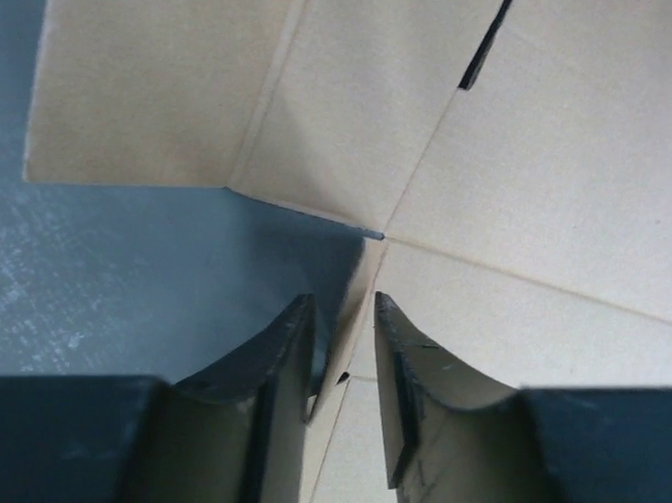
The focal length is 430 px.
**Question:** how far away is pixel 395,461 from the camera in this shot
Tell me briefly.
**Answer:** Somewhere near 8.5 centimeters.

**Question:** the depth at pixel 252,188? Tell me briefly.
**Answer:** It's about 14.7 centimeters away.

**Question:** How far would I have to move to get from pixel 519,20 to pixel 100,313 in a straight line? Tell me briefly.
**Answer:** It comes to 18.7 centimeters.

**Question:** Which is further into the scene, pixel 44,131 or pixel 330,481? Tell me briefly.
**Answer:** Pixel 330,481 is further away.

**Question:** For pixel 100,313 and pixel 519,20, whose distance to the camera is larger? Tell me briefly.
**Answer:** Pixel 519,20.

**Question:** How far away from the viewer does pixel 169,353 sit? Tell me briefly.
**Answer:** Maybe 15.4 centimeters.

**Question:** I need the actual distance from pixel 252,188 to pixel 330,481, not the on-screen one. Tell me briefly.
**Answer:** ~13.6 centimeters

